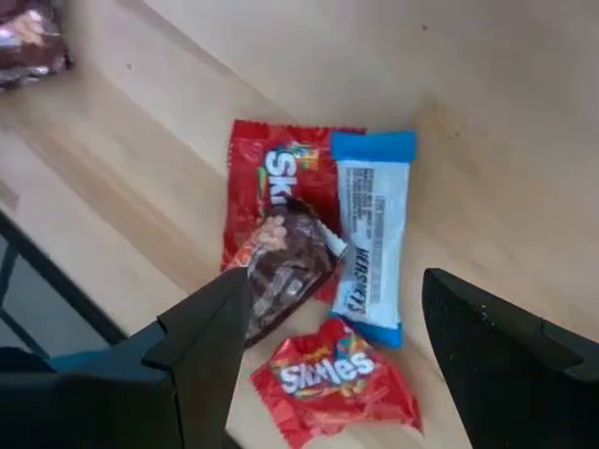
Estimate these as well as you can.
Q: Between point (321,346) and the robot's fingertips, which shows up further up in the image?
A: the robot's fingertips
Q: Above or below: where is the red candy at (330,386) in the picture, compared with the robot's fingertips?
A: below
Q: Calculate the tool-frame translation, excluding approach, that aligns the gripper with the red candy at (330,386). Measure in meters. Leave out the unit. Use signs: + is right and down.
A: (0.001, 0.089)
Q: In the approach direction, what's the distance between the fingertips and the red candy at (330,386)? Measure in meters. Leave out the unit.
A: 0.061
